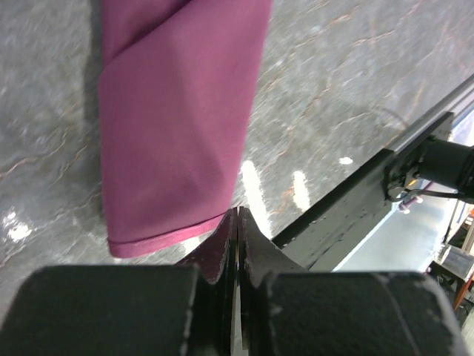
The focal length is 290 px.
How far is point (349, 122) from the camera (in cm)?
29.1
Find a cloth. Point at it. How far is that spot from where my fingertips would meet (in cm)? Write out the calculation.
Where the fingertips would meet: pixel (238, 215), depth ≈ 14.9 cm
Cloth: pixel (178, 81), depth ≈ 14.2 cm
Forward = object depth - fingertip depth = 14.2 - 14.9 = -0.7 cm
Right of the fingertips ≈ -2.9 cm
Down from the fingertips ≈ -6.6 cm
Straight-line distance = √(forward² + right² + down²) = √((-0.7)² + (-2.9)² + (-6.6)²) = 7.2 cm
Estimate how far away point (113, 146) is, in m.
0.138
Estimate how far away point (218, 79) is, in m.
0.156
